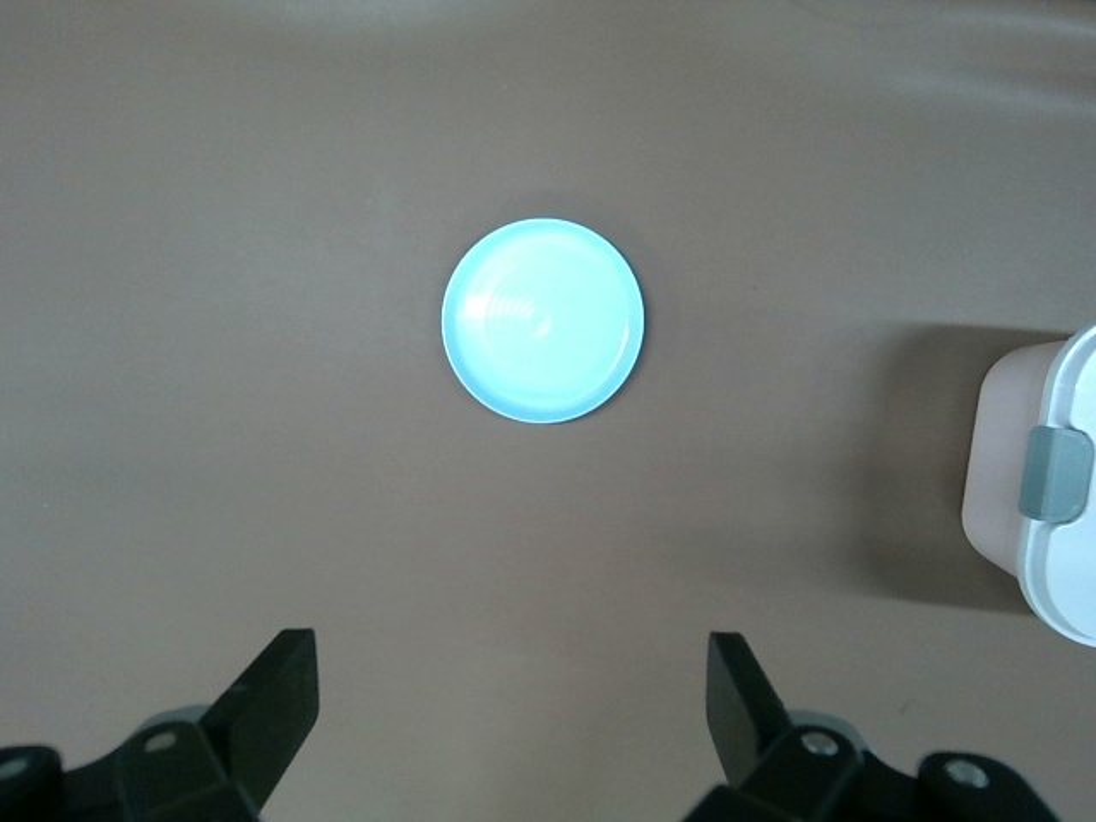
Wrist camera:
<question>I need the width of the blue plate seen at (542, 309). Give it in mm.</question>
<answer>roughly 185 millimetres</answer>
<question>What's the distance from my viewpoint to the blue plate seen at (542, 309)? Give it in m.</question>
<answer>roughly 0.619 metres</answer>
